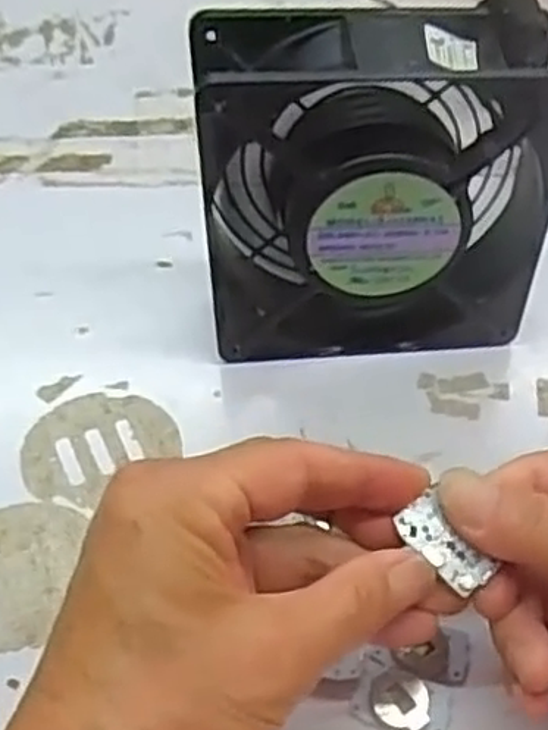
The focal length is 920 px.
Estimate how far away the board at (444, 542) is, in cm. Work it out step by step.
Edges: (410, 502), (479, 591)
True size ≈ 3.1 cm
Size in the image = √((479 − 410)² + (591 − 502)²) = 113 px
Depth = focal length × true size ÷ size in the image = 920 × 3.1 ÷ 113 = 25.2 cm
